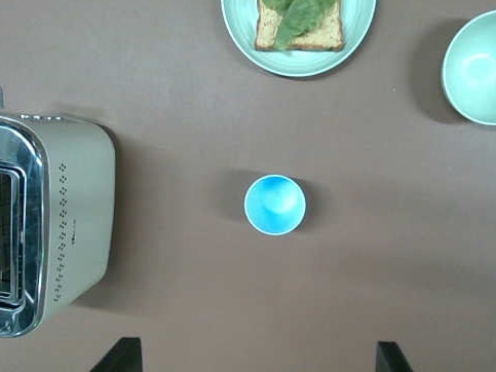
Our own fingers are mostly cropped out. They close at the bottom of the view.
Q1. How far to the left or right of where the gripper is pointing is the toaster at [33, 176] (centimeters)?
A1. Close to 25.1 centimeters left.

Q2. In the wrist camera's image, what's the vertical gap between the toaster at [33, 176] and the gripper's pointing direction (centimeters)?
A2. Go 7.7 centimeters up.

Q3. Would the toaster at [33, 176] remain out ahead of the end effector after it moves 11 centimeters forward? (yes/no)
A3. yes

